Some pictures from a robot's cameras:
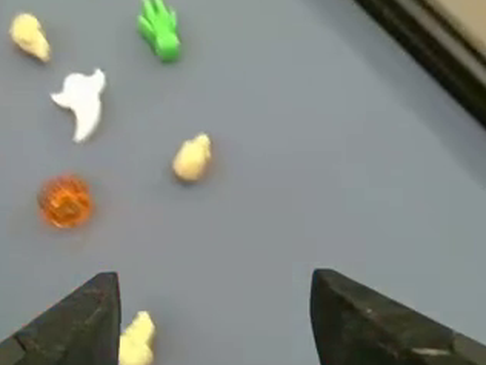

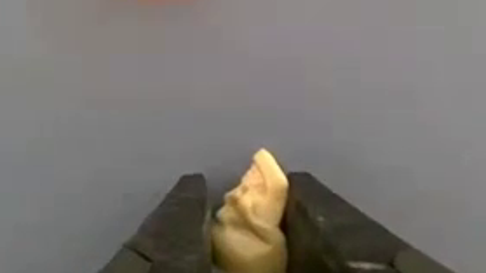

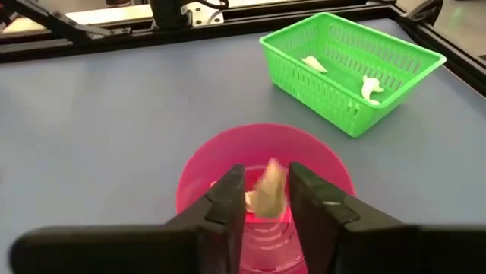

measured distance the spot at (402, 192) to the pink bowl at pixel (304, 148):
3.6 inches
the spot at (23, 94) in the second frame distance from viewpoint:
4.4 inches
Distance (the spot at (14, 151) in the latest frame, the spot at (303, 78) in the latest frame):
12.6 inches
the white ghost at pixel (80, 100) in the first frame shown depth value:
9.2 inches
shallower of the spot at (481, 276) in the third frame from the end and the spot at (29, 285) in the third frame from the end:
the spot at (29, 285) in the third frame from the end
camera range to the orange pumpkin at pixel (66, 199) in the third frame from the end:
8.2 inches
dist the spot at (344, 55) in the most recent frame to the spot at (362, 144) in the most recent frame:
5.1 inches
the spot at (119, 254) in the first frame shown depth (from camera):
8.4 inches
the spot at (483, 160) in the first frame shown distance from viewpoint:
10.8 inches
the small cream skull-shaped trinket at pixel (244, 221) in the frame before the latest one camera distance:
3.9 inches
